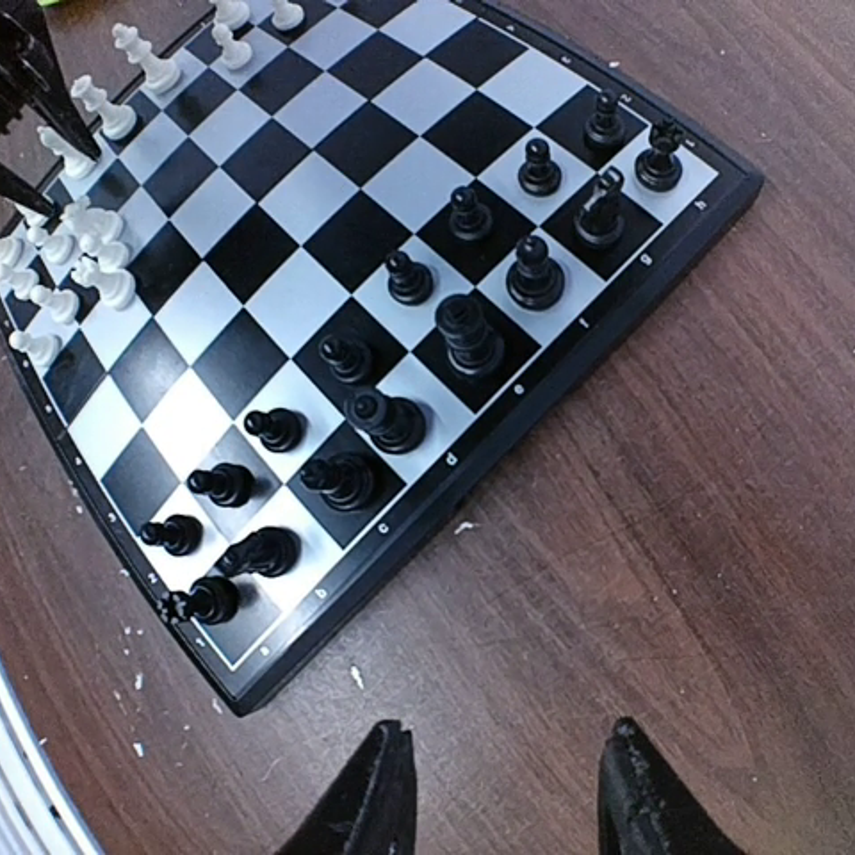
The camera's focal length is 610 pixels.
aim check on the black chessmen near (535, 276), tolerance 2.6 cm no
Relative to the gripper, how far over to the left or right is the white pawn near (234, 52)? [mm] My estimate is 127 mm left.
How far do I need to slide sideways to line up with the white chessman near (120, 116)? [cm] Around 18.8 cm left.
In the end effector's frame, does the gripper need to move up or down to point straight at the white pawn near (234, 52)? It's up in the gripper's frame.
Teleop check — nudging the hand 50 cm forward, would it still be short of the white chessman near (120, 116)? no
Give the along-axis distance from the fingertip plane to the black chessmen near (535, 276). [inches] 5.0 in from the fingertips.
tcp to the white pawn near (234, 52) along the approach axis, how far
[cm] Looks like 22.0 cm.
